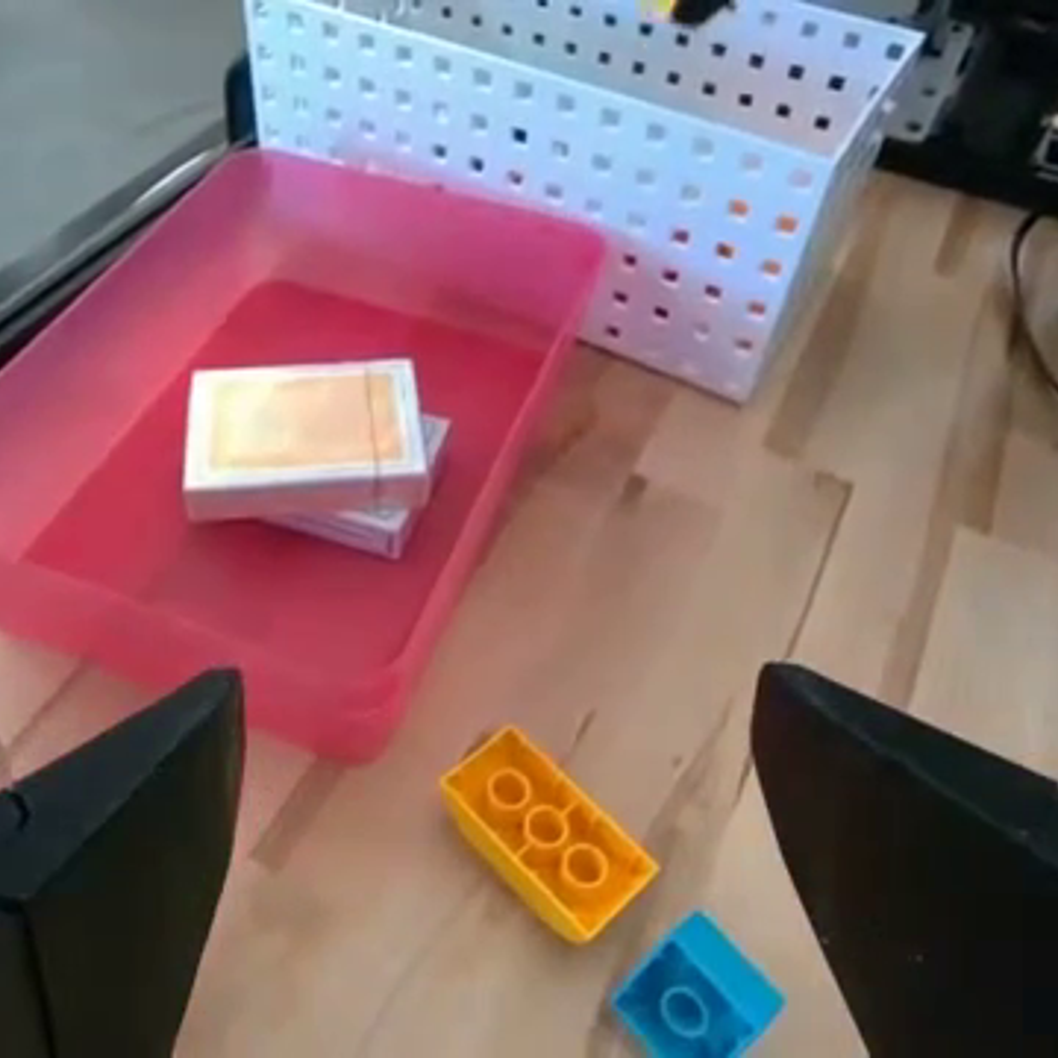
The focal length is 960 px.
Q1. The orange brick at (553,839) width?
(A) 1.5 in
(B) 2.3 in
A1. A

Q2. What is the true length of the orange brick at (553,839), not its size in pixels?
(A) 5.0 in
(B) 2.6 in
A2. B

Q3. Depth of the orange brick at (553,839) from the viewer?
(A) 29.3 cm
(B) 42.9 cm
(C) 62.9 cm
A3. A

